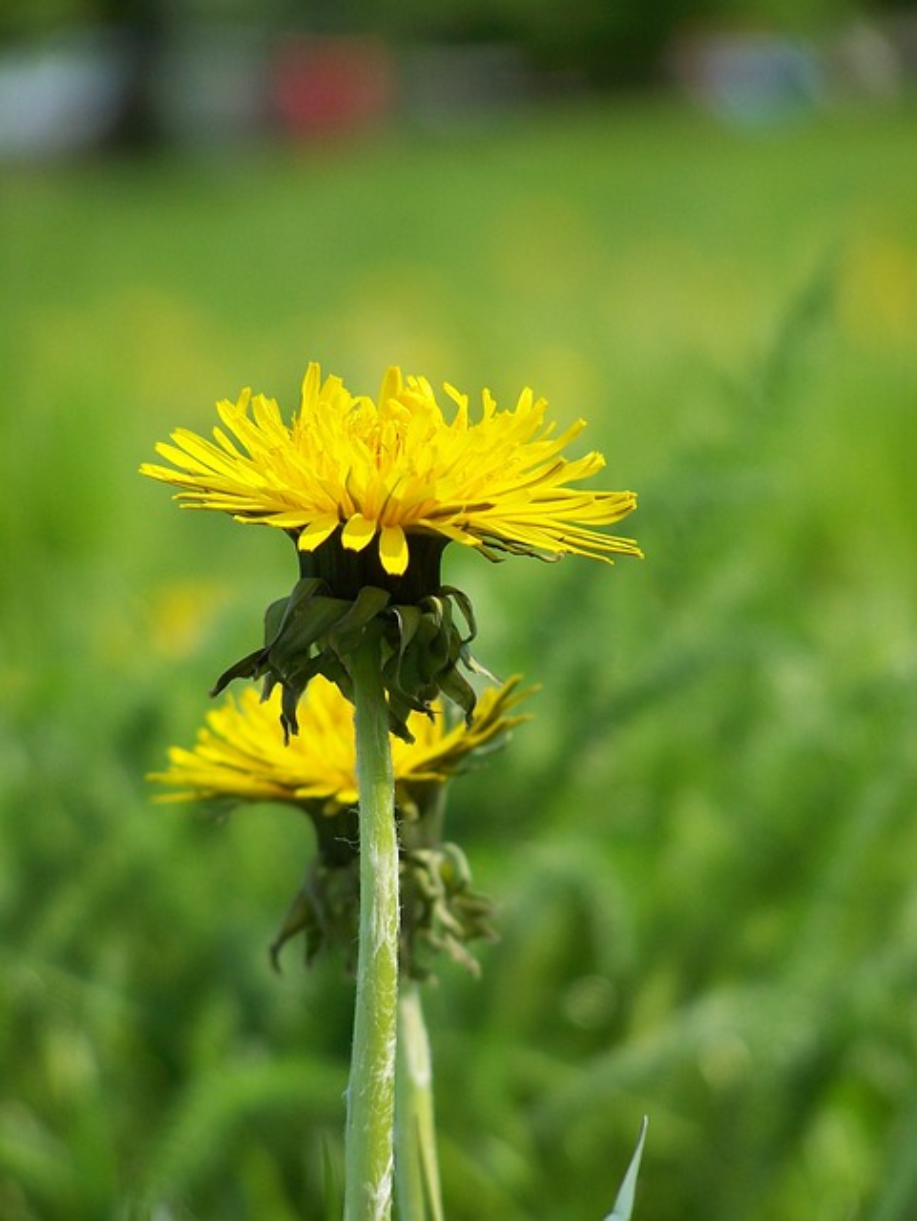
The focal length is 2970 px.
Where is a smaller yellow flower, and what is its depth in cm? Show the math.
Pixel: (325, 750)
Opposite edges: (149, 777), (523, 720)
Size in pixels = √((523 − 149)² + (777 − 720)²) = 378 px
Actual size ≈ 3.7 cm
Depth = focal length × actual size / size in pixels = 2970 × 3.7 / 378 = 29.1 cm
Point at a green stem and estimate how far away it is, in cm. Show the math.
Pixel: (372, 954)
Opposite edges: (372, 640), (372, 1218)
Size in pixels = 1218 − 640 = 578 px
Actual size ≈ 5.1 cm
Depth = focal length × actual size / size in pixels = 2970 × 5.1 / 578 = 26.2 cm
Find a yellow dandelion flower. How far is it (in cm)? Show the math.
Pixel: (397, 472)
Opposite edges: (157, 449), (633, 498)
Size in pixels = √((633 − 157)² + (498 − 449)²) = 479 px
Actual size ≈ 4.2 cm
Depth = focal length × actual size / size in pixels = 2970 × 4.2 / 479 = 26.0 cm
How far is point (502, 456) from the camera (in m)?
0.27
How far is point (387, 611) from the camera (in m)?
0.26
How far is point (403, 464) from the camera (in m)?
0.26
